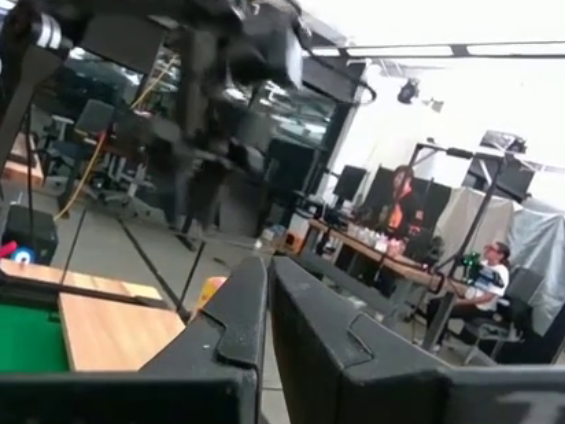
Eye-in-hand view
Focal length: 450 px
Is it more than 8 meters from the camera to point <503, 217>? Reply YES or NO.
NO

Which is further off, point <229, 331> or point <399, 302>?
Point <399, 302>

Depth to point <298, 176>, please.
5.30 meters

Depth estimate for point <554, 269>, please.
3.31 meters

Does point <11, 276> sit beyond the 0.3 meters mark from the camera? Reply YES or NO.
YES

